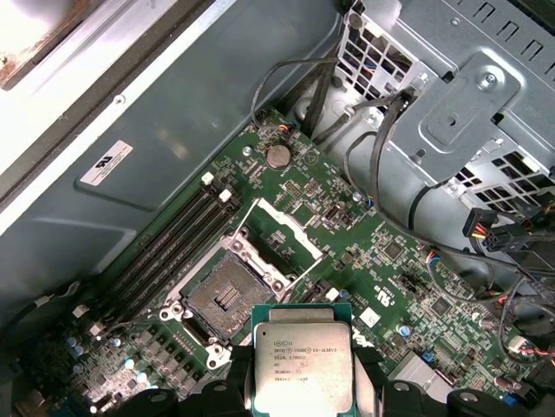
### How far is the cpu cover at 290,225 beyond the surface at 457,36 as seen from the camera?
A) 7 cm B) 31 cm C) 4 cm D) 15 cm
A

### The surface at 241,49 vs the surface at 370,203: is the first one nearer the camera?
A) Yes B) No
A

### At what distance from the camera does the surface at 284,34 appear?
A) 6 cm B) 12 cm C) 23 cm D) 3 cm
C

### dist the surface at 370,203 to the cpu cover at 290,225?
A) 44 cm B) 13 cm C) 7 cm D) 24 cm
C

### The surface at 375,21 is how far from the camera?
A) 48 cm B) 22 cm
B

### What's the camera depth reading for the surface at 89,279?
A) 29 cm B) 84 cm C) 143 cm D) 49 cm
A

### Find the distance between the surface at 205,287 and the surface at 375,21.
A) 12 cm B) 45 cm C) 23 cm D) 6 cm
C

